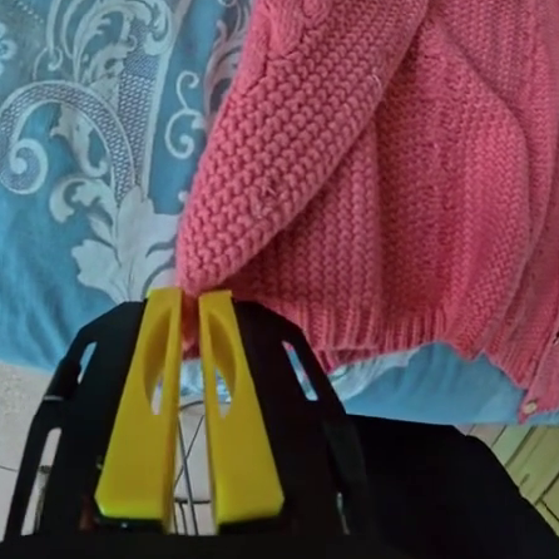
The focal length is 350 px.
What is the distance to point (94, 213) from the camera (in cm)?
17.6

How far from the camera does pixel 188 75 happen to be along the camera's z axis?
17.5cm

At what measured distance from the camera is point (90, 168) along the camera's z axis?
0.169m

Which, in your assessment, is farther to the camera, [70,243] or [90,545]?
[70,243]

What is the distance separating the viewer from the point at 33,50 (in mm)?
138

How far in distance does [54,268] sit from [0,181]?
61mm

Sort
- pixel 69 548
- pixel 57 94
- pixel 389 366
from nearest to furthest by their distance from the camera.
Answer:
pixel 69 548 < pixel 57 94 < pixel 389 366

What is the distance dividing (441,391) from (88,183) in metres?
0.346

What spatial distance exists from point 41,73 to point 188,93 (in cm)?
8.3

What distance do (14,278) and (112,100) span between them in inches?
4.68

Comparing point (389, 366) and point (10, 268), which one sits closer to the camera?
point (10, 268)

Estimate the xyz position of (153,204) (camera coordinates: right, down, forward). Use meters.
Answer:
(-0.069, -0.043, 0.186)

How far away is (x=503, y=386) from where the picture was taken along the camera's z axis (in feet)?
1.199

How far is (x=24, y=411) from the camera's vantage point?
71.9 cm

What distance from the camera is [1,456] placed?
0.734 meters

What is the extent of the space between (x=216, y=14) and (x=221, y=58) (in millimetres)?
28

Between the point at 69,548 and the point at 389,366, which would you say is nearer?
the point at 69,548

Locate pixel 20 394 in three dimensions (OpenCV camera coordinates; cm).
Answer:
(-65.1, 29.4, 70.3)

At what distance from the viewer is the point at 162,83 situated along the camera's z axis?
0.171m

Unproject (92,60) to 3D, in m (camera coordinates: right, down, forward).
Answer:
(-0.094, -0.123, 0.153)

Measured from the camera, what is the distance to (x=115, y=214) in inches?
7.11

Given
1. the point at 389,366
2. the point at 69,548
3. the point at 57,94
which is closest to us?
the point at 69,548
